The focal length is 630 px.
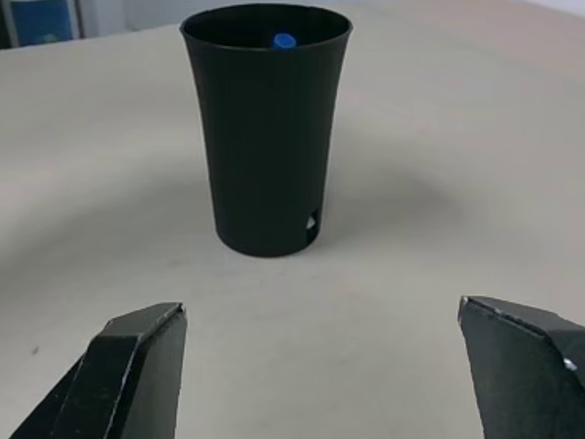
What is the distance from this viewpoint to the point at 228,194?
0.302 meters

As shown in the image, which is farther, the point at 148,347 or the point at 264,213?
the point at 264,213

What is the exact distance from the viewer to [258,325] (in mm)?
280

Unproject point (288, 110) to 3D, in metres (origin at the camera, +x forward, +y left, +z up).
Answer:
(0.267, 0.002, 0.046)

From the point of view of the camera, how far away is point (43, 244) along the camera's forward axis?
1.062 feet

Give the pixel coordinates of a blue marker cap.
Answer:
(285,38)

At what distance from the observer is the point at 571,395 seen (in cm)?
7.1

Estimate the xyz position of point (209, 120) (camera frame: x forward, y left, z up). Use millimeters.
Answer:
(281, 37, 44)

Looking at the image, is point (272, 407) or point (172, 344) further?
point (272, 407)

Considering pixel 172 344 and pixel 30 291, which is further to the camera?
pixel 30 291

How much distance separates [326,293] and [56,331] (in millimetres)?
126

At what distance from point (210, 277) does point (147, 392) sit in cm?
23.4

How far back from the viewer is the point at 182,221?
13.70 inches

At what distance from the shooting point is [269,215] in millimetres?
302

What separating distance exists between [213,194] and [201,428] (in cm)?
12.6

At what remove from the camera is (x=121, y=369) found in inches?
2.82

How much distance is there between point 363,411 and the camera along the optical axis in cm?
23.8

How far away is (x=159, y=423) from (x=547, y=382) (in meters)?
0.048
